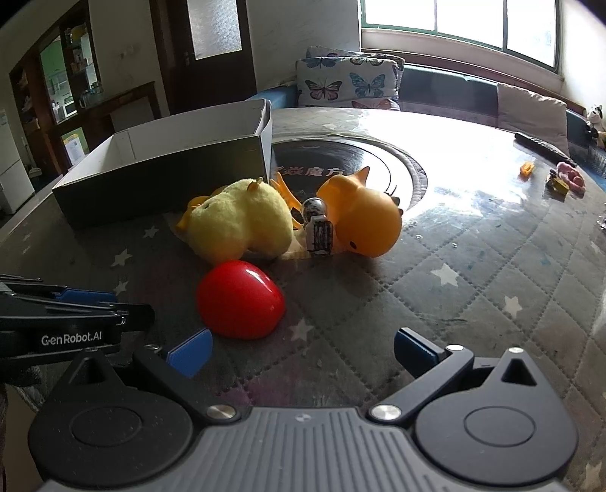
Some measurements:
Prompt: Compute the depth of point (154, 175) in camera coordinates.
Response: 9.9 inches.

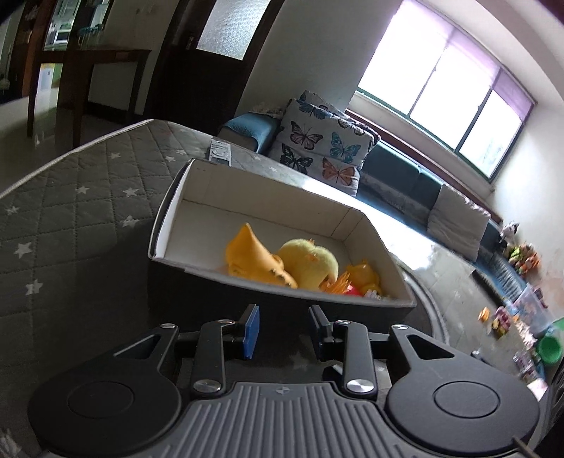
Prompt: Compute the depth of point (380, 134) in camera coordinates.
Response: 79.1 inches.

